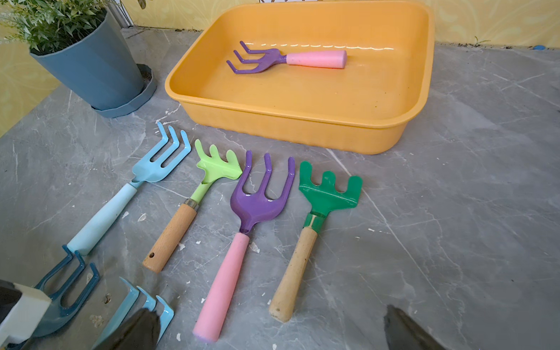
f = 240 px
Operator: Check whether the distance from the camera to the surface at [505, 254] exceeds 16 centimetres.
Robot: yes
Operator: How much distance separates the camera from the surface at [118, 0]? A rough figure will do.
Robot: 63 centimetres
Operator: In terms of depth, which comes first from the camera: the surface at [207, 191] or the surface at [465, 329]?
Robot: the surface at [465, 329]
